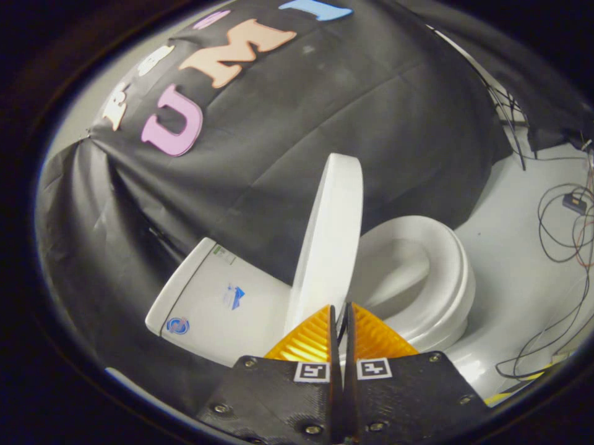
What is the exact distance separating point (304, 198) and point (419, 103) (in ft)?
1.841

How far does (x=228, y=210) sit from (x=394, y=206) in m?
0.653

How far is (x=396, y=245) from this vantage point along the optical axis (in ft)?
1.242

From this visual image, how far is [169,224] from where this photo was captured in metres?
0.749

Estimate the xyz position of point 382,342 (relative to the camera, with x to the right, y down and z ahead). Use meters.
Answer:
(0.040, 0.071, 0.079)

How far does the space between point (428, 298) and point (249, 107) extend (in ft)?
2.544

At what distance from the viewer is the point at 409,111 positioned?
0.483m

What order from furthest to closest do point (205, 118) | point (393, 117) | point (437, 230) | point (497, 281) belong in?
1. point (205, 118)
2. point (393, 117)
3. point (497, 281)
4. point (437, 230)

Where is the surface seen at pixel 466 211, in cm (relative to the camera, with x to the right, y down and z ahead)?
(69.2, -6.2, 62.3)

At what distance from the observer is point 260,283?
0.545 m

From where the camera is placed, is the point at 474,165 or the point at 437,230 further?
the point at 474,165

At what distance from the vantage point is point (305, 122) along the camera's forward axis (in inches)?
22.92

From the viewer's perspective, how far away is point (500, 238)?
42.1cm

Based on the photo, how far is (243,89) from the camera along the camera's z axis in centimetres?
54.0

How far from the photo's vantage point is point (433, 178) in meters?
0.590

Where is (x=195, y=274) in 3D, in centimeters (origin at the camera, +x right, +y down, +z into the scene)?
(-24.9, 13.5, 43.1)

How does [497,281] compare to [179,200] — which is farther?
[179,200]

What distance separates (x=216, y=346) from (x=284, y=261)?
2.029 feet

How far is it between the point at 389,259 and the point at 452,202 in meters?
0.500

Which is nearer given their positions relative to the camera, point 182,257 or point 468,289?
point 468,289

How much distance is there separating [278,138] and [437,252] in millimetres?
600

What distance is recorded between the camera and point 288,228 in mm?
814

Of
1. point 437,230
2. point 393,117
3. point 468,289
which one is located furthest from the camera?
point 393,117
